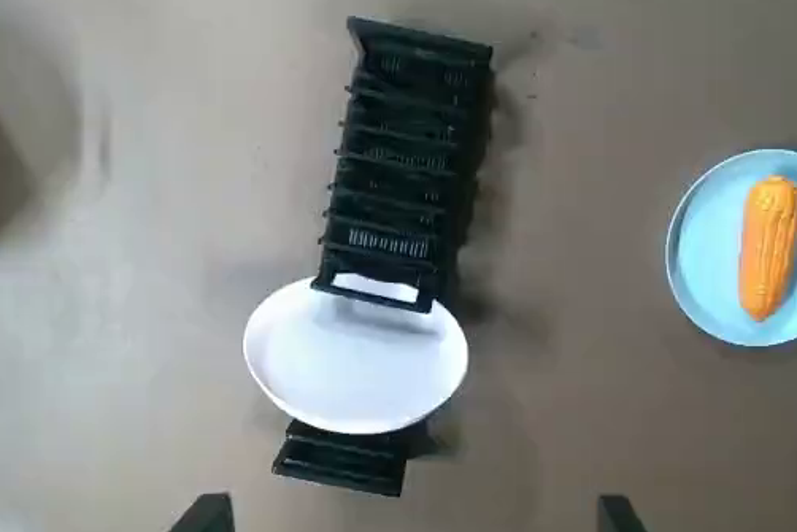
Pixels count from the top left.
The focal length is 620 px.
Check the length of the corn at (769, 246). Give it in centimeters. It's about 13.2cm long.
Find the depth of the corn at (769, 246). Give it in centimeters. It's 54.9cm away.
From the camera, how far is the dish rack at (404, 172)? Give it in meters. 0.547m or so.
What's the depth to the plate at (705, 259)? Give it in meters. 0.589m, roughly.
